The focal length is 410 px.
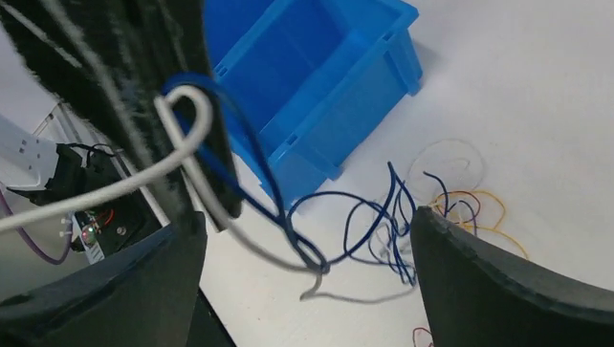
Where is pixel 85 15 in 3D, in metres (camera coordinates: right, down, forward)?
(-0.047, -0.034, 0.088)

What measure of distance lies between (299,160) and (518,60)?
0.260 metres

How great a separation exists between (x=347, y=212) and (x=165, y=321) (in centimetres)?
37.4

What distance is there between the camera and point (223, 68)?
0.477 metres

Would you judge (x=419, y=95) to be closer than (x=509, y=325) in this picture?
No

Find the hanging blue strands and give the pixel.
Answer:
[356,212]

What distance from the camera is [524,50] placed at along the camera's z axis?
439 mm

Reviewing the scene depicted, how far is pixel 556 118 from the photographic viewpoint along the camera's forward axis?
1.321 feet

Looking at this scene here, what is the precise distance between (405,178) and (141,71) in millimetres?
393

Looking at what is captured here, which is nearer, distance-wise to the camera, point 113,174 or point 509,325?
point 509,325

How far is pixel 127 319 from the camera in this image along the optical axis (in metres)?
0.085

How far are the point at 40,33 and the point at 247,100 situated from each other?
1.336 ft

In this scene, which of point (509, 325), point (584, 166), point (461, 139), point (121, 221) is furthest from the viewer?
point (121, 221)

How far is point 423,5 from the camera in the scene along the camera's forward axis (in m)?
0.517

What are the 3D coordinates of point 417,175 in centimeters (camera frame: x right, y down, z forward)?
(12.0, 0.2, 44.8)

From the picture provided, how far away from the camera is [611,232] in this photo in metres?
0.352

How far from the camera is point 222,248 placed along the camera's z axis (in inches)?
21.07

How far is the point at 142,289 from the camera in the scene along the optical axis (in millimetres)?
93
